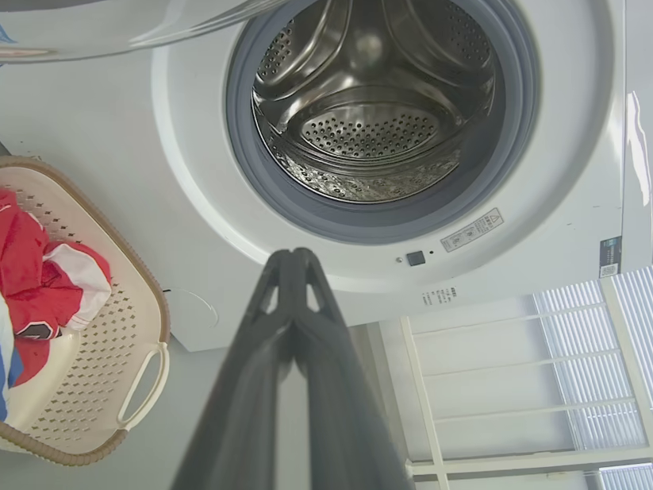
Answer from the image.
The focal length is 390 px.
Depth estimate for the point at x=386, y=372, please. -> About 206.2 centimeters
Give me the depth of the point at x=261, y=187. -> About 50.6 centimeters
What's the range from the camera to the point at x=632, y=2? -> About 34.4 centimeters
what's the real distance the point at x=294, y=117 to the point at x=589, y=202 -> About 57.9 centimeters
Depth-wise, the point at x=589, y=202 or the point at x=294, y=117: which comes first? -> The point at x=589, y=202
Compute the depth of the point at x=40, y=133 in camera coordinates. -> About 46.3 centimeters
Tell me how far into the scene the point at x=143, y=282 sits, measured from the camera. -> About 51.8 centimeters
